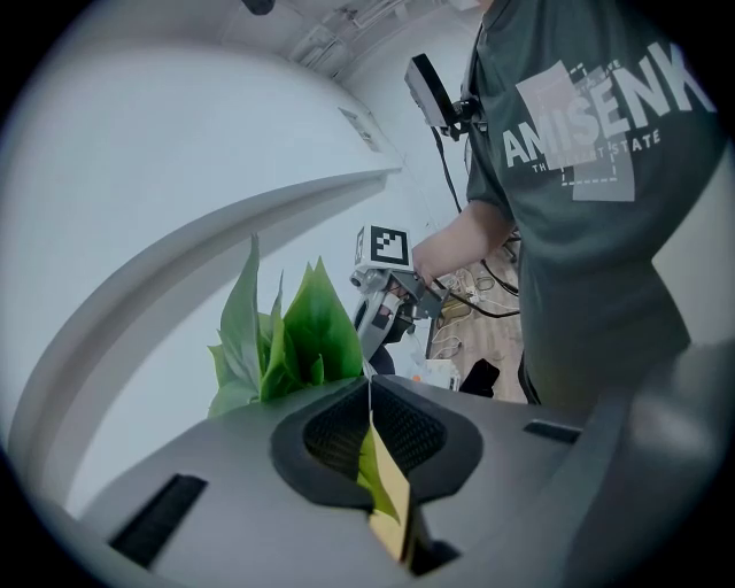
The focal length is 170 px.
the spot at 387,317 distance from viewpoint: 22.2 cm
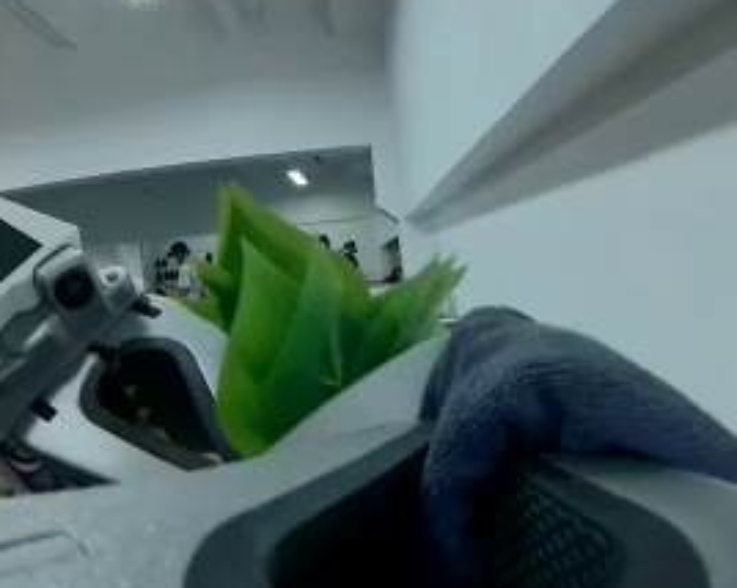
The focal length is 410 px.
the leaves at pixel 292,309 distance from viewpoint: 13.3 cm
